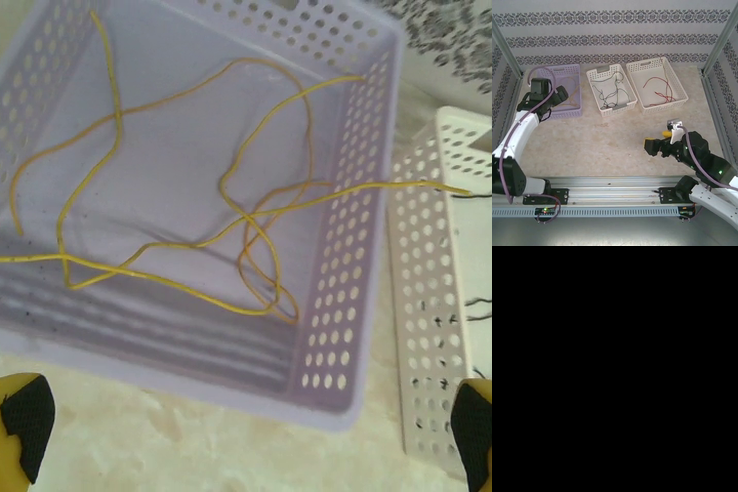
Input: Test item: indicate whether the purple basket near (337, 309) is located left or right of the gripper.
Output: right
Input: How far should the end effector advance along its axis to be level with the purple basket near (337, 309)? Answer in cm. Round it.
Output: 17
